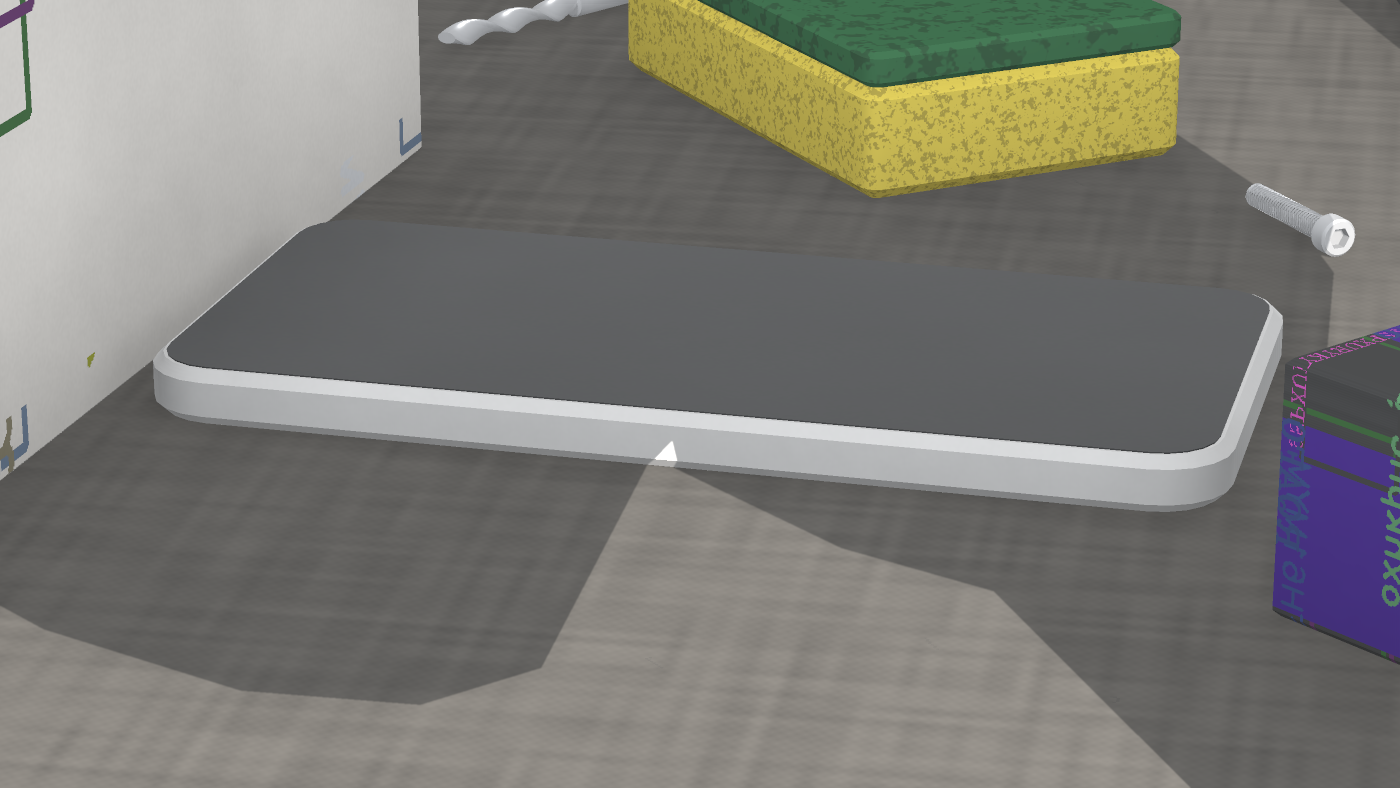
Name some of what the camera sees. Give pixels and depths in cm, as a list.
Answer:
- bolt [1304,220]: 63.2 cm

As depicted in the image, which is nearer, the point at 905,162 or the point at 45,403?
the point at 45,403

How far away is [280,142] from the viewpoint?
620 mm

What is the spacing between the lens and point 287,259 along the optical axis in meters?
0.60

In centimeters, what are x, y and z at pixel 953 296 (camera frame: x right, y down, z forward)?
(3.7, -1.4, 58.4)

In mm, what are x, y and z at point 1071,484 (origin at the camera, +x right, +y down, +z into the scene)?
(49, 12, 526)

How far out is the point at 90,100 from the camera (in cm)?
55.1

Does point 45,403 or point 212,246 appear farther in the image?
point 212,246

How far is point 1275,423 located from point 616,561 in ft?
0.34

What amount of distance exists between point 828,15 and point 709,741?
235 mm

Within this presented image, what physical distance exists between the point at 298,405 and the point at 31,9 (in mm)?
66

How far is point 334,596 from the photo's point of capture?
50.0cm

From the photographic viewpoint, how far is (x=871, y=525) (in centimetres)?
52.2

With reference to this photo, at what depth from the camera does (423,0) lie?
2.556 ft

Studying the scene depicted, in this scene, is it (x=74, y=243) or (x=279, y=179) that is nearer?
(x=74, y=243)

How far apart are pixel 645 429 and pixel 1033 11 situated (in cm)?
16.2

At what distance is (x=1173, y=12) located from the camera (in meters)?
0.67

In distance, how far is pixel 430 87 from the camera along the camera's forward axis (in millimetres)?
720
